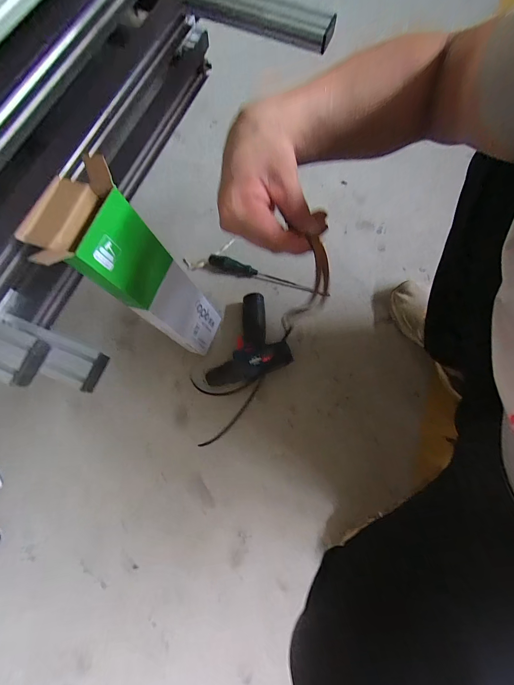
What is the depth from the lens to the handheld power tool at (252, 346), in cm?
65.2
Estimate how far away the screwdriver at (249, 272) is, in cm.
72.0
